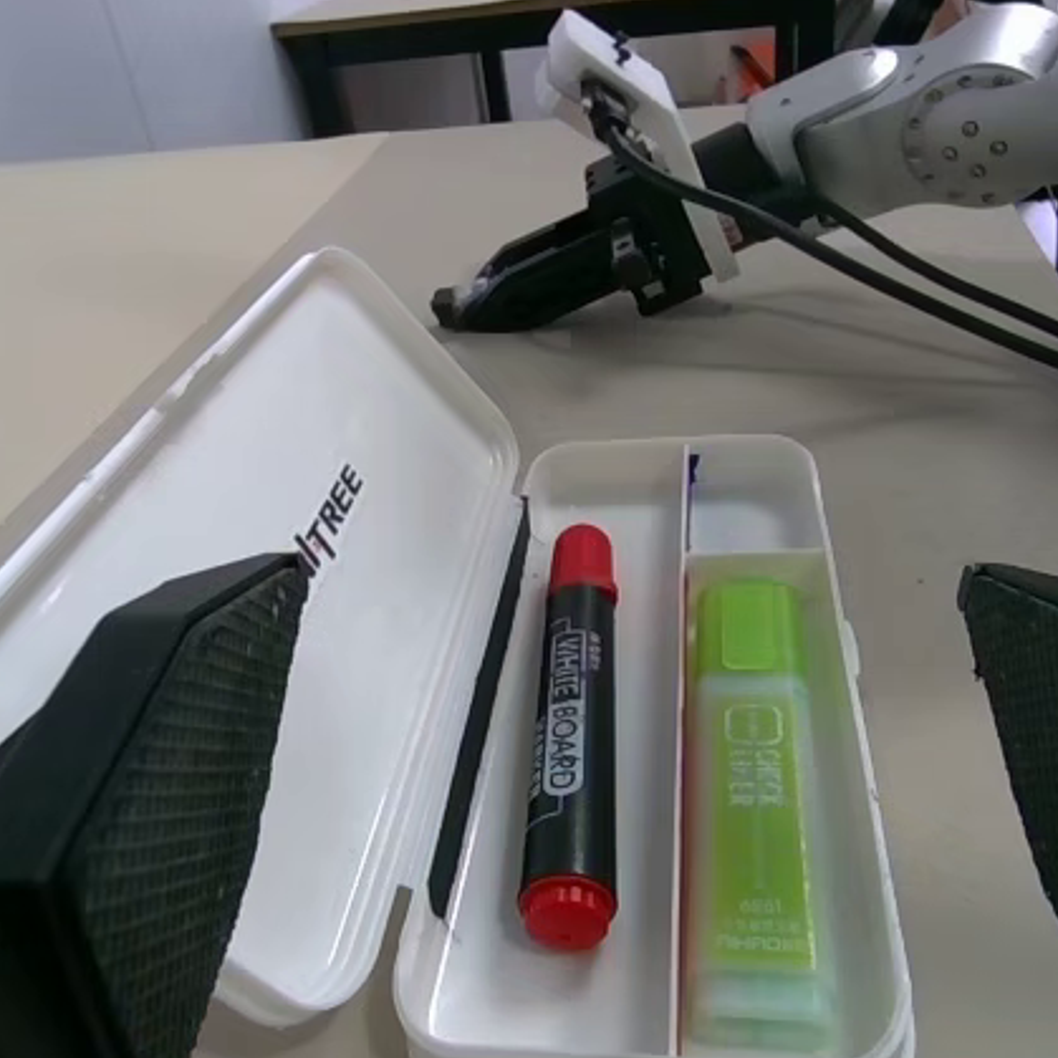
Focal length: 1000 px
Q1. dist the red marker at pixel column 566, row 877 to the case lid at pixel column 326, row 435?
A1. Around 11.4 centimeters

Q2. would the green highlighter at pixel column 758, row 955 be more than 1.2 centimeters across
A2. Yes

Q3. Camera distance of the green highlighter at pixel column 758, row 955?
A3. Around 17.1 centimeters

